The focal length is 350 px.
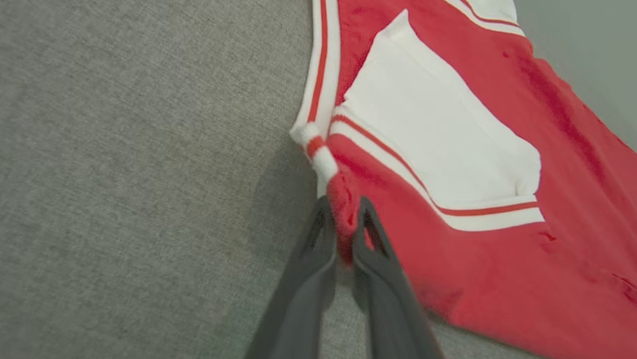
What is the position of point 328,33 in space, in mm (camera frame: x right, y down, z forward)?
(5, -76, 180)

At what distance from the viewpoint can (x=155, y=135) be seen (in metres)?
0.129

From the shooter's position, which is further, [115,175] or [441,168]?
[441,168]

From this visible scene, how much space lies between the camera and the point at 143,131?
128 mm

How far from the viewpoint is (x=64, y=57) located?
0.122m

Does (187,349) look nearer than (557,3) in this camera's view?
Yes

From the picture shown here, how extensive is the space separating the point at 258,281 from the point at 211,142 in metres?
0.057

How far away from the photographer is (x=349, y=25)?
189 mm

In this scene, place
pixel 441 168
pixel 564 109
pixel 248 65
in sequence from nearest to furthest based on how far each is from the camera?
pixel 248 65 < pixel 441 168 < pixel 564 109

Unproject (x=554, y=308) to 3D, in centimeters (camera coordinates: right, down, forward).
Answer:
(14.4, 7.8, 19.9)

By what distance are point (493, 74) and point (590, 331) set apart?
0.186 m

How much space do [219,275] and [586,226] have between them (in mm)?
264

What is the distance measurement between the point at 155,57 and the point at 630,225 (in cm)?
37.4

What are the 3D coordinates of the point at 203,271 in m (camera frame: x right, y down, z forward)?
(-0.041, 0.033, 0.125)

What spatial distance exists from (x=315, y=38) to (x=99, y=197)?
12.1cm

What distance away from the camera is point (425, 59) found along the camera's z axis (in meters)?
0.210

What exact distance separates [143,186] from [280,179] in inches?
2.00

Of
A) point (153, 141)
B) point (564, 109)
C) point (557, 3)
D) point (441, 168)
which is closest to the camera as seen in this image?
point (153, 141)

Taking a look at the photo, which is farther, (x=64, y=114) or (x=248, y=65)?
(x=248, y=65)

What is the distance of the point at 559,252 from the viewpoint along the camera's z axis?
217 millimetres

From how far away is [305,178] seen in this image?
15.1 centimetres

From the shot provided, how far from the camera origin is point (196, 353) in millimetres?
119

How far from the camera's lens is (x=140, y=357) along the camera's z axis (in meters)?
0.111
